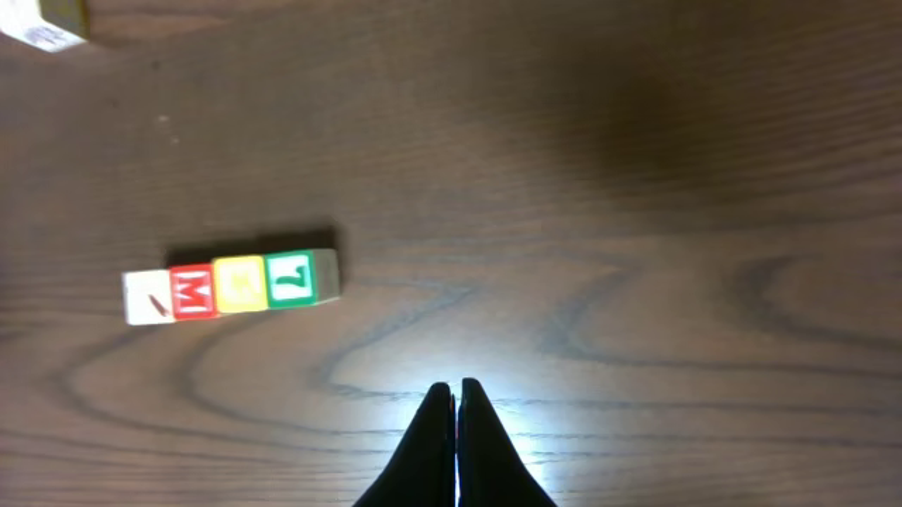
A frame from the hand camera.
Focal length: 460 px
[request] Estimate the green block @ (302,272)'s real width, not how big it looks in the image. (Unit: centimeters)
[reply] Somewhere near 3.8 cm.
